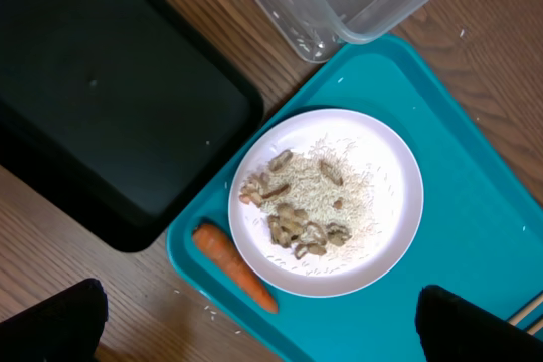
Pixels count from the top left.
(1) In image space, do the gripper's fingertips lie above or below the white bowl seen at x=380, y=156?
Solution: The gripper's fingertips appear below the white bowl seen at x=380, y=156 in the image.
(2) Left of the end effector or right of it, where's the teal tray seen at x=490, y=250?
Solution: With respect to the fingers, the teal tray is located on the right.
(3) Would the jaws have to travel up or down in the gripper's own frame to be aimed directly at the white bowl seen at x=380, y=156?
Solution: For pointing at the white bowl seen at x=380, y=156, the required vertical shift in the tool frame is down.
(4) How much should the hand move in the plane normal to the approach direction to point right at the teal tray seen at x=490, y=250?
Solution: To line the gripper up with the teal tray seen at x=490, y=250 in its own frame, it should move 0.249m right and 0.151m down.
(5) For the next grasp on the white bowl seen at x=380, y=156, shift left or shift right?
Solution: Aligning the TCP with the white bowl requires a shift to the right.
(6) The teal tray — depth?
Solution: The estimated depth of the teal tray from the camera is 0.353m.
